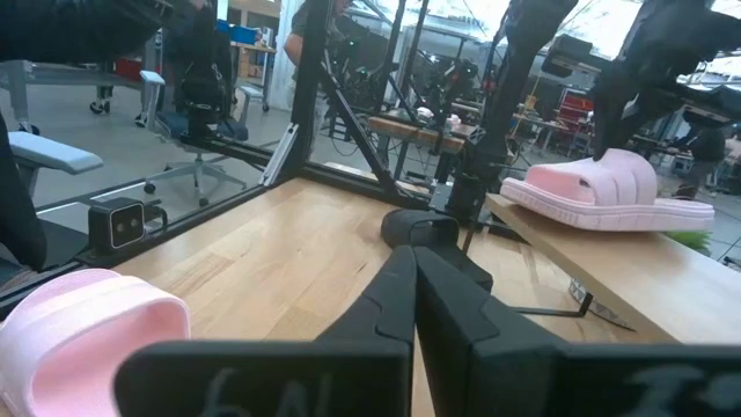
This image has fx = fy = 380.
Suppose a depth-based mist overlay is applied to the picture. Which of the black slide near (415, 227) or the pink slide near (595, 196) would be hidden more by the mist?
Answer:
the black slide
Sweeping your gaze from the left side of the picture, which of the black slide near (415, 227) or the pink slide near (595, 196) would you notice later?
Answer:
the pink slide
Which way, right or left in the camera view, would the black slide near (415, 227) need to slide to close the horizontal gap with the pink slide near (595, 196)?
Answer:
right
